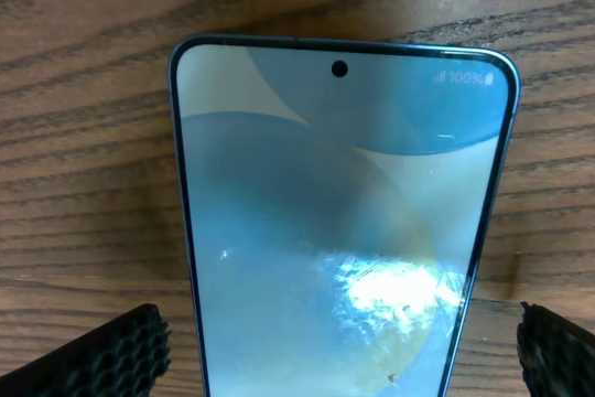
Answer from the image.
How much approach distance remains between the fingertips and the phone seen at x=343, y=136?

0.3 in

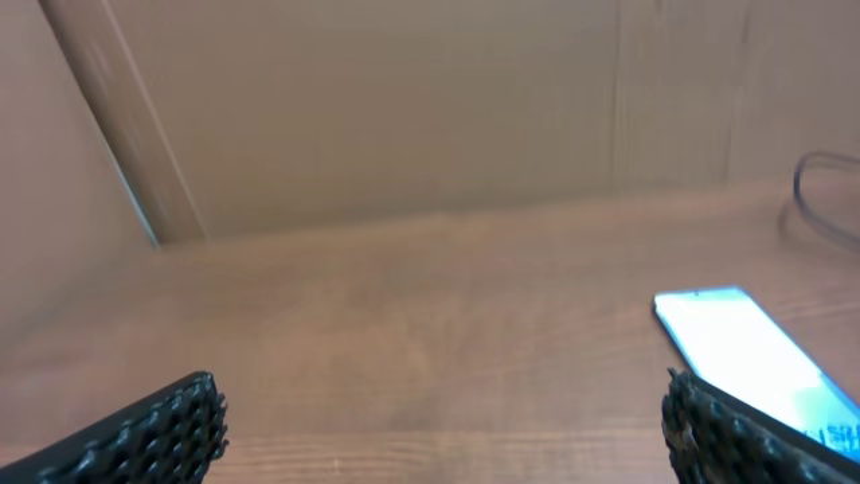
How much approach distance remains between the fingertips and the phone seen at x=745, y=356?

6.7 in

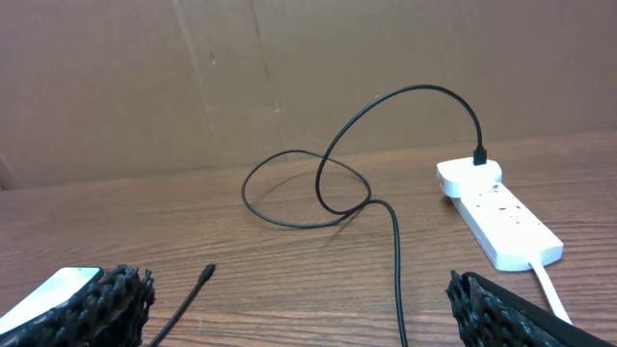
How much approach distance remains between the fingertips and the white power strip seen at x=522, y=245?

6.9 in

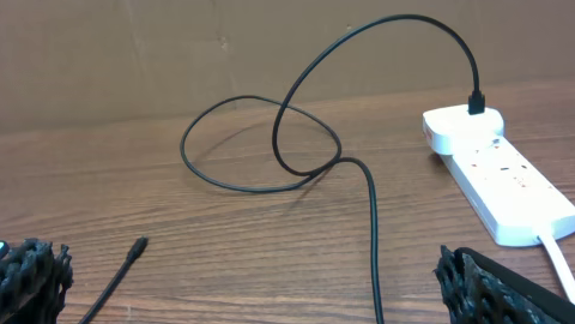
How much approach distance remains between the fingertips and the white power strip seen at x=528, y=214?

6.9 in

